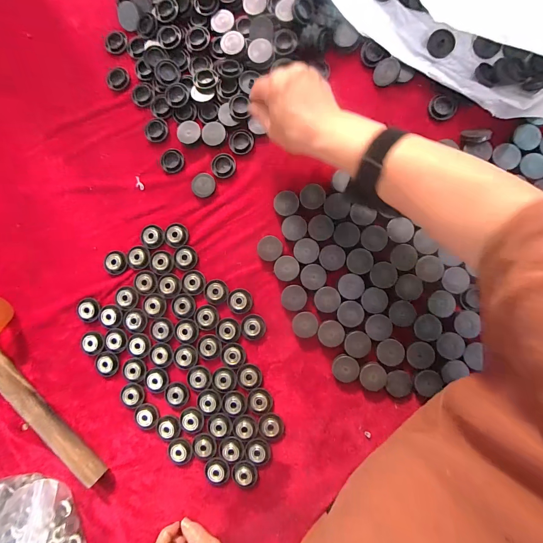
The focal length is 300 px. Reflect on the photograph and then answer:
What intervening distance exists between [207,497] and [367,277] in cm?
35.6

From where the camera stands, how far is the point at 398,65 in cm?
37.9

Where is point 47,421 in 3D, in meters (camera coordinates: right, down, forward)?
(-0.295, 0.197, 0.390)

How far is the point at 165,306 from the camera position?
0.404 m

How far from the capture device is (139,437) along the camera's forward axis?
405 mm

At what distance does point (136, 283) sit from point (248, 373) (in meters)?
0.194

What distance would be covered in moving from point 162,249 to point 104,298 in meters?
0.105

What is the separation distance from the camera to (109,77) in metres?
0.424

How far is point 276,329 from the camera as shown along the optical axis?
39.3cm

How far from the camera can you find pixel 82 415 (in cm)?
40.8

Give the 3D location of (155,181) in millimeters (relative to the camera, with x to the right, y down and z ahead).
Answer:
(-162, -127, 417)

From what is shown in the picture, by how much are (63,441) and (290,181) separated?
0.455 m

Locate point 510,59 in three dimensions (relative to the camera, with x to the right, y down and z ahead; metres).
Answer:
(0.301, -0.267, 0.374)

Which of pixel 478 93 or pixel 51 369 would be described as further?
pixel 51 369

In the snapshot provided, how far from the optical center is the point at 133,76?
425mm

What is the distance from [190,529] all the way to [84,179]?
491 millimetres

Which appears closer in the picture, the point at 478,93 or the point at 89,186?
the point at 478,93

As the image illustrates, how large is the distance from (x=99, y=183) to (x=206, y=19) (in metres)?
0.273

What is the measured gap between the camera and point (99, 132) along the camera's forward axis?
42.2 centimetres

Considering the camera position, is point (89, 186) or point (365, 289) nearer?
point (365, 289)

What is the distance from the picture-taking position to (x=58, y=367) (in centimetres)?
41.1
